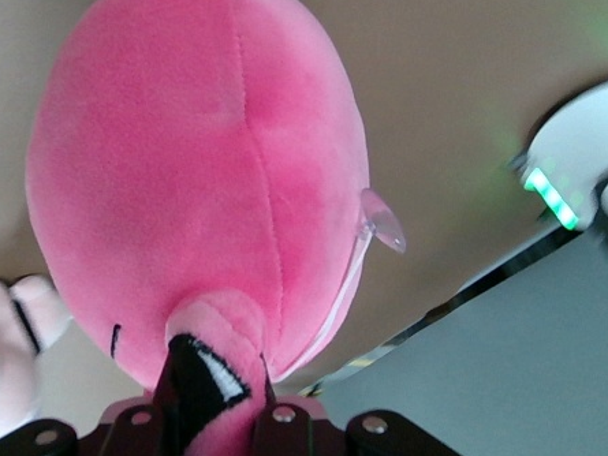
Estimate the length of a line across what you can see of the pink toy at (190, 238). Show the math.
True size ≈ 11.1 cm
Opposite edges: (59, 290), (366, 170)
Size in the image = √((366 - 59)² + (290 - 170)²) = 330 px
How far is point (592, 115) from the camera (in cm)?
53.3
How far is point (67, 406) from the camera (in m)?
1.02
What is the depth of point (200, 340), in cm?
13.5
